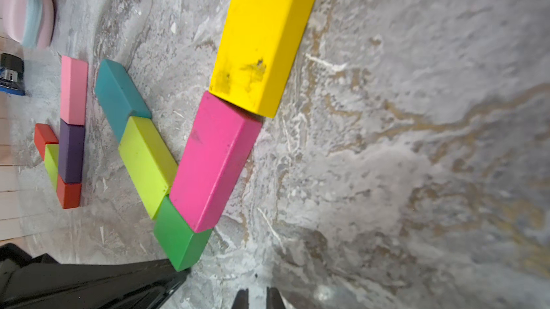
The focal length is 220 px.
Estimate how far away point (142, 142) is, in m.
0.139
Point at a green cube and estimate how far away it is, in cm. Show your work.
Location: (180, 235)
Edge pixels: (155, 220), (201, 254)
Apparent size = sqrt((201 - 155)^2 + (254 - 220)^2) = 57 px
True size ≈ 3.4 cm
Depth = focal length * true size / apparent size = 220 * 3.4 / 57 = 13.1 cm
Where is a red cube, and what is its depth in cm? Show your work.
Location: (68, 196)
Edge pixels: (56, 190), (80, 193)
Apparent size = sqrt((80 - 56)^2 + (193 - 190)^2) = 24 px
True size ≈ 2.7 cm
Depth = focal length * true size / apparent size = 220 * 2.7 / 24 = 24.8 cm
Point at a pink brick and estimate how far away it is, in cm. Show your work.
Location: (73, 90)
Edge pixels: (60, 89), (86, 91)
Apparent size = sqrt((86 - 60)^2 + (91 - 89)^2) = 26 px
True size ≈ 2.5 cm
Depth = focal length * true size / apparent size = 220 * 2.5 / 26 = 21.2 cm
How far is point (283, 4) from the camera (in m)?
0.078
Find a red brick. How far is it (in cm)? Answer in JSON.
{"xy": [44, 137], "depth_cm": 29.3}
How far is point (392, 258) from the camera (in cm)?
7.5
